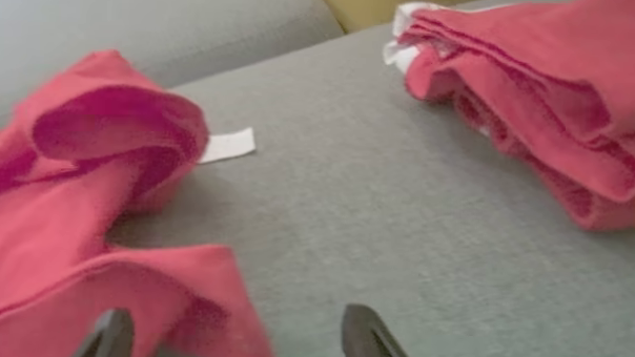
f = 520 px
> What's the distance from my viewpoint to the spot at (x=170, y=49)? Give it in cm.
54.9 cm
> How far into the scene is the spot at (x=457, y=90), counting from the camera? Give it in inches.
9.4 in
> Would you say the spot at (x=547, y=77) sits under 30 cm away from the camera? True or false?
true
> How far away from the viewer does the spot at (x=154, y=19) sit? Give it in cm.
58.9 cm
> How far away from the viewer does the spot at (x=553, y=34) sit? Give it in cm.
19.4 cm
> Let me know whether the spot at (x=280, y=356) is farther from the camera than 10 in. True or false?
false
